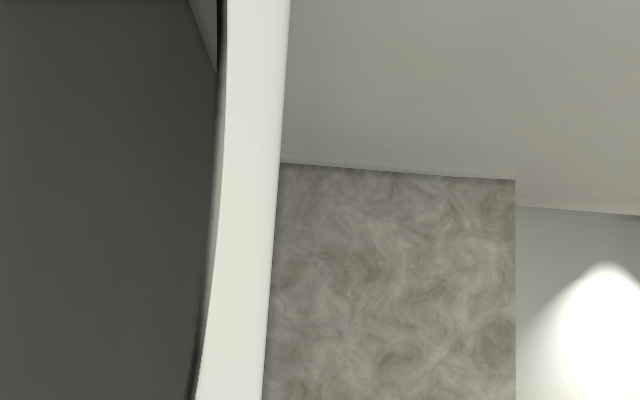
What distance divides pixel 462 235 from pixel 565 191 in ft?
2.670

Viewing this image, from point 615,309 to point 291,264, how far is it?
2.960 meters

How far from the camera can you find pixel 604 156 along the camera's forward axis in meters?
1.218

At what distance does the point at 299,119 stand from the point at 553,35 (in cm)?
66.0

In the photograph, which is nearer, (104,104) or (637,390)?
(104,104)

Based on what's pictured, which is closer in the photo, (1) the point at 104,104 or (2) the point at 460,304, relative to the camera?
(1) the point at 104,104

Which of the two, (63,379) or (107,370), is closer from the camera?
(63,379)

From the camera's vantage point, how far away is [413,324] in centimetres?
164.7

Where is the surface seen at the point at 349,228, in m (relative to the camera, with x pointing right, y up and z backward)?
(0.149, -0.144, -1.664)

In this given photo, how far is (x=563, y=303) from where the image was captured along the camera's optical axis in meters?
2.740

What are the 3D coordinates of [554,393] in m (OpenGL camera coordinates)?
(1.882, -1.553, -2.651)

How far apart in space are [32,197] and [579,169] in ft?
5.888

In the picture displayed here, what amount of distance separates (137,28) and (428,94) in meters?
0.643

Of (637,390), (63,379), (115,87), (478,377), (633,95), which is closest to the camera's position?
(63,379)

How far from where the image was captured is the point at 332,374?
1584 mm

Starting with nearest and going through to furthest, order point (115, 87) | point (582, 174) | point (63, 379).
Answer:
point (63, 379)
point (115, 87)
point (582, 174)

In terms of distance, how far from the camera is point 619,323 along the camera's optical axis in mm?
2791

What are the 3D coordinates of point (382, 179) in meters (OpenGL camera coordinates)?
(0.323, 0.106, -1.708)

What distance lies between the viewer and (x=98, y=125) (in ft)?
0.968

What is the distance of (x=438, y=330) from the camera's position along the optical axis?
1.657 meters

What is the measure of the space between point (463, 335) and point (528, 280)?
1.457 m

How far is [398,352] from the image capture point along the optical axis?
162.6 centimetres

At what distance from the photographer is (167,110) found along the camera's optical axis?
1.530ft
